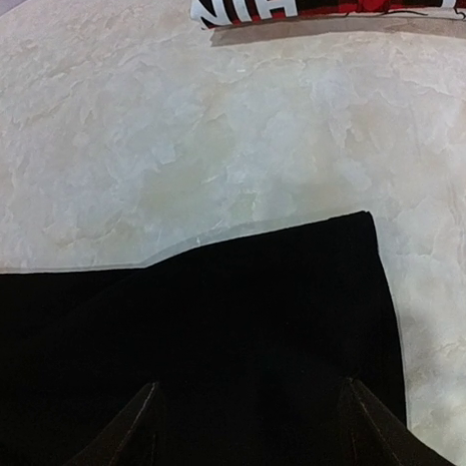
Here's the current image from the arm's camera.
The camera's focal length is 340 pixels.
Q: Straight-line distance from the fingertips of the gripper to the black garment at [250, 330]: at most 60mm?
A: nope
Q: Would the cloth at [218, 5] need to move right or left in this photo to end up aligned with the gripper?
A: right
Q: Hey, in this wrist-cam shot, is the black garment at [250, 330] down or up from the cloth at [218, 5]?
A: down
